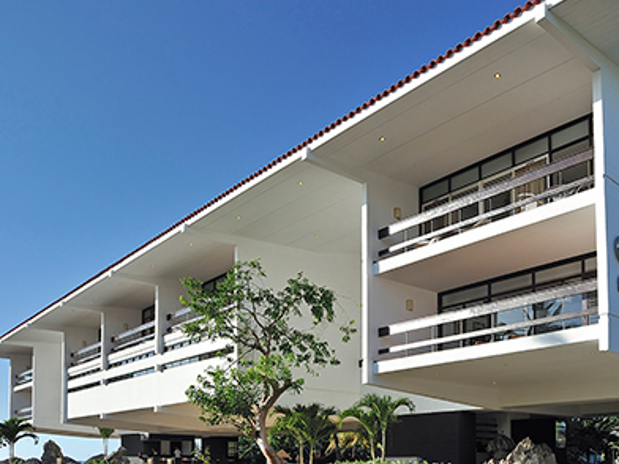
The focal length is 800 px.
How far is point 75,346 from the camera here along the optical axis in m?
46.8

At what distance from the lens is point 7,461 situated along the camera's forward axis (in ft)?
144

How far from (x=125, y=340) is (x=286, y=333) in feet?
62.6

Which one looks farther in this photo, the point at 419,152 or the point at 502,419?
the point at 502,419

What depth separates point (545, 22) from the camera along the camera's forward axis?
15672 millimetres

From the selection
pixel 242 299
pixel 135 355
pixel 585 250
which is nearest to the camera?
pixel 585 250

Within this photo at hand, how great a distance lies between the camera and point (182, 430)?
1582 inches

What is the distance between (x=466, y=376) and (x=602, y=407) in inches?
229

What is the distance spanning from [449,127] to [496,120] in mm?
1238

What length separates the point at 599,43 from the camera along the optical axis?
1671cm

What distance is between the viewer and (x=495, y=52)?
55.3 ft

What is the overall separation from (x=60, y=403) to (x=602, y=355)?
39010 millimetres

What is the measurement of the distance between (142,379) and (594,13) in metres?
24.9

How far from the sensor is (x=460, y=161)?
22741 millimetres

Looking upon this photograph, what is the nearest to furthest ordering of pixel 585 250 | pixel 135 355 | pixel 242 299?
pixel 585 250
pixel 242 299
pixel 135 355

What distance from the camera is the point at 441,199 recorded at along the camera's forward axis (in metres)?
23.9

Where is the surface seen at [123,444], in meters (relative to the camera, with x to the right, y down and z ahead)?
(-11.15, 12.83, 48.98)

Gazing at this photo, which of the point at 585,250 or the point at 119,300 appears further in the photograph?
the point at 119,300

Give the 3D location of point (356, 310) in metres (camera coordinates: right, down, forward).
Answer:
(1.80, 3.01, 30.53)

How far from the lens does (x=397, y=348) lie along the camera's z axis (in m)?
21.2

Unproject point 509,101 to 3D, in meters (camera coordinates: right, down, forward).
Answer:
(4.86, -3.17, 19.06)

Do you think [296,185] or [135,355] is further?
[135,355]

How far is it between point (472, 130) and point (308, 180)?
5503 mm
